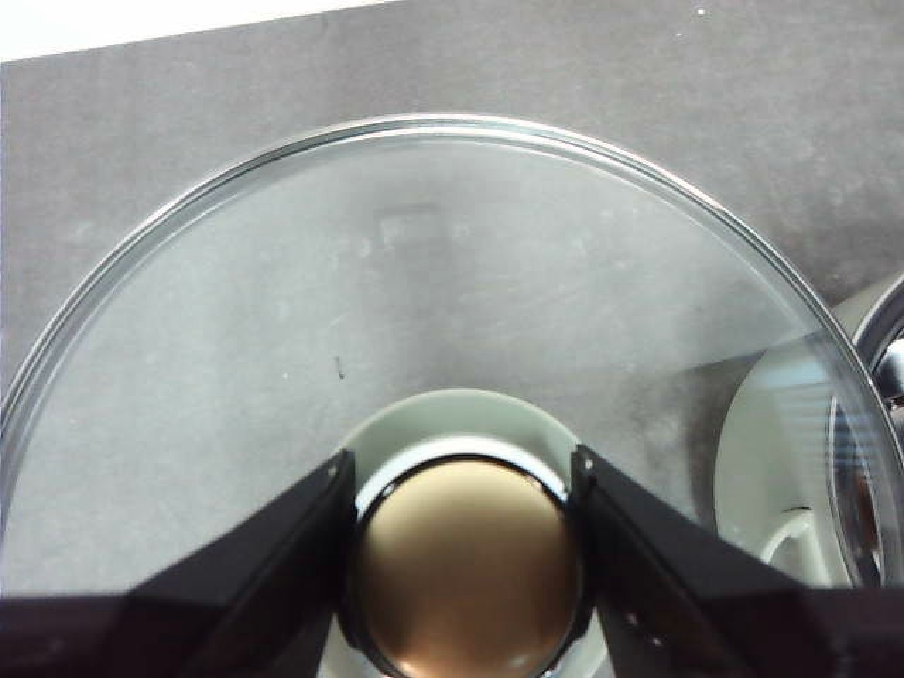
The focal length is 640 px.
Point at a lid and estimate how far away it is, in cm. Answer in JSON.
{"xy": [369, 264], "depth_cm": 44.1}
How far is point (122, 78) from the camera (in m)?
0.491
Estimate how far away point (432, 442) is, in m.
0.113
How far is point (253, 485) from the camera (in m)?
0.393
